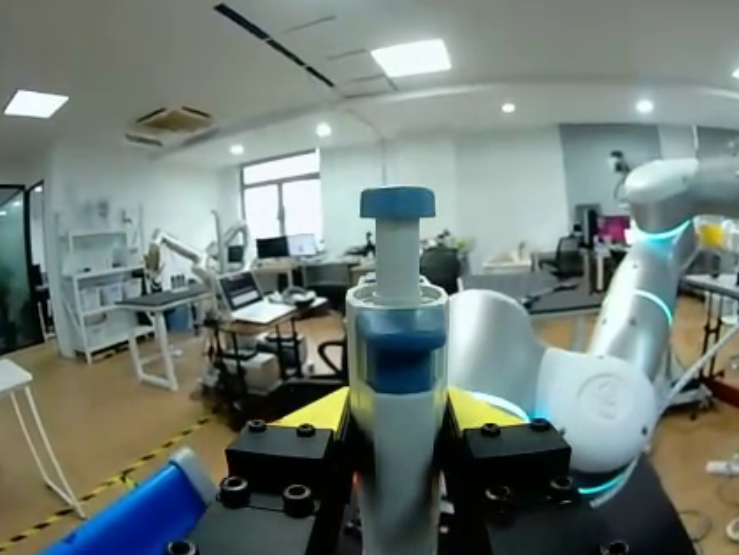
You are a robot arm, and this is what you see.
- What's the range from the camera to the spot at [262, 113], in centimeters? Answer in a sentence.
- From the viewpoint of this photo, the spot at [262, 113] is 386.8 cm away.
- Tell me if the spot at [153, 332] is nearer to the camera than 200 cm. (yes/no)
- no
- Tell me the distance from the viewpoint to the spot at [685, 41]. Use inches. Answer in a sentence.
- From the viewpoint of this photo, the spot at [685, 41] is 68.8 in away.
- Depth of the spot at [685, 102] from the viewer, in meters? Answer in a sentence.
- In camera coordinates, the spot at [685, 102] has a depth of 2.966 m.
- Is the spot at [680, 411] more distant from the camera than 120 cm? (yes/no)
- yes
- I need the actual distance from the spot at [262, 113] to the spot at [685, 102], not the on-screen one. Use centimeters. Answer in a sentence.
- Measured in 3D, the distance from the spot at [262, 113] to the spot at [685, 102] is 522.0 cm.
